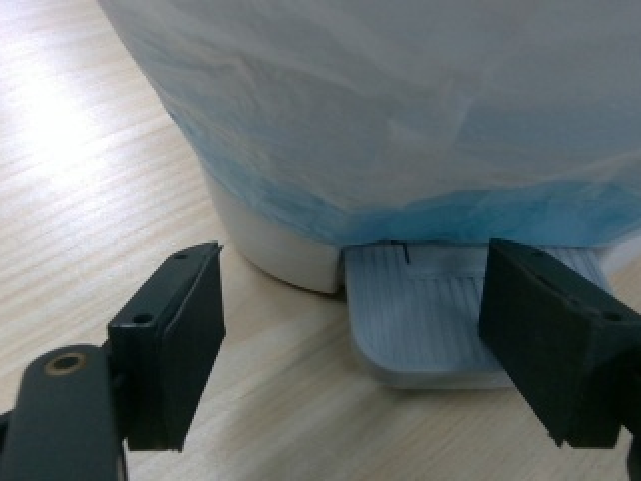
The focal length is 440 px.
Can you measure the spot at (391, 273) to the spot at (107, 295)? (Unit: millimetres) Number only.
99

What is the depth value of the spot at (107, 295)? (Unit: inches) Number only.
5.8

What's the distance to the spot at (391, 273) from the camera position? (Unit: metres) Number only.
0.106

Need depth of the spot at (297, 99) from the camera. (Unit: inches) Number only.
2.9

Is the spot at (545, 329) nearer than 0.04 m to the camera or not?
No

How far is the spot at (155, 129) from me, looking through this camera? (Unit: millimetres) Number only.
210

